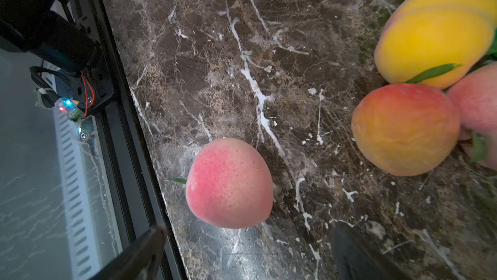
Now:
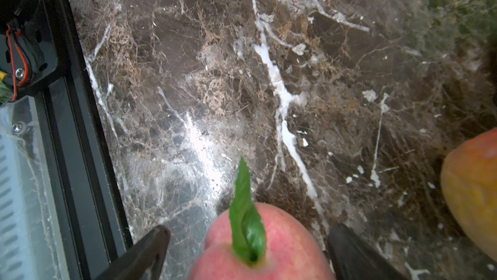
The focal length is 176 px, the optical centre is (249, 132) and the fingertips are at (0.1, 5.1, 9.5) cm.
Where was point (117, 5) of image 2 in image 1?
[151, 53]
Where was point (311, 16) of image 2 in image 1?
[274, 49]
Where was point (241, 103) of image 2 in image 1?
[234, 104]
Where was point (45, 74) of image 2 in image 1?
[104, 100]
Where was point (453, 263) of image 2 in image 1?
[371, 184]
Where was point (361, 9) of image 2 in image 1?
[303, 42]
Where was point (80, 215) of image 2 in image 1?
[126, 190]
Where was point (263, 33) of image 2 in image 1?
[245, 62]
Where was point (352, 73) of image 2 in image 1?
[301, 79]
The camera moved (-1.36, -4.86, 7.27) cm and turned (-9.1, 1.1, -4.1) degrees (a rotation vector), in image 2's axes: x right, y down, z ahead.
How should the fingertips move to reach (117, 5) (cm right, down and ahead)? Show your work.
Match in image 1: (151, 53)
Lens distortion: small
Without the rotation = (151, 53) rotated by (9.1, -1.1, 4.1) degrees = (144, 7)
Shift in x = 144 - 117 = 27 px
Pixels from centre = 144 - 249 = -105 px
Depth = (focal length * move right - pixels from centre * move ahead) / shift = (176 * (-1.36) - (-105) * 7.27) / 27 = (-239.36 - (-763.35)) / 27 = 523.99 / 27 = 19.4 cm
Right of the camera ~ -14.6 cm
Down from the camera ~ -13.1 cm
From the fingertips = (right, down, depth) - fingertips = (-14.6, -13.1, 19.4) - (0.1, 5.1, 9.5) = (-14.7, -18.2, 9.9) cm
Between the fingers? no
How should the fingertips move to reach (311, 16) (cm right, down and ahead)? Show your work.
Match in image 1: (274, 49)
Lens distortion: small
Without the rotation = (274, 49) rotated by (9.1, -1.1, 4.1) degrees = (280, 14)
Shift in x = 280 - 311 = -31 px
Pixels from centre = 280 - 249 = 31 px
Depth = (focal length * move right - pixels from centre * move ahead) / shift = (176 * (-1.36) - 31 * 7.27) / (-31) = (-239.36 - 225.37) / (-31) = -464.73 / (-31) = 15.0 cm
Right of the camera ~ 5.3 cm
Down from the camera ~ -9.2 cm
From the fingertips = (right, down, depth) - fingertips = (5.3, -9.2, 15.0) - (0.1, 5.1, 9.5) = (5.2, -14.3, 5.5) cm
Between the fingers? no
